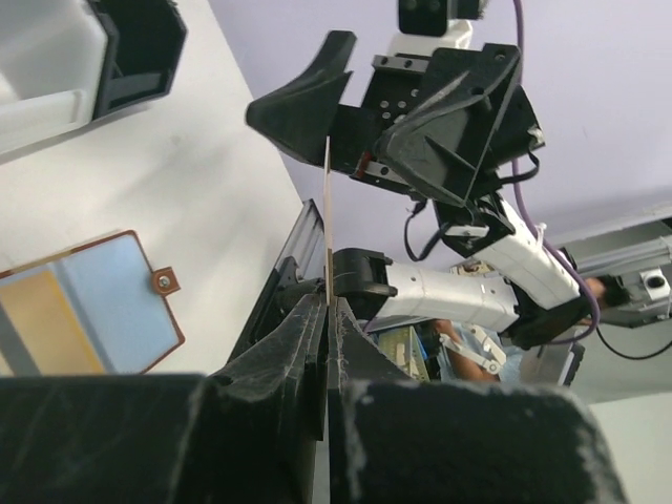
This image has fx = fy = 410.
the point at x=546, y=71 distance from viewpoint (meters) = 0.62
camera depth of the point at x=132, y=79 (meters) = 0.33
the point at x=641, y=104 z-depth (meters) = 0.64
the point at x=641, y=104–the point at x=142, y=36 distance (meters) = 0.71
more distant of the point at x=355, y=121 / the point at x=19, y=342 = point at x=355, y=121
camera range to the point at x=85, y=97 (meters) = 0.28
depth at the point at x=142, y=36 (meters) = 0.36
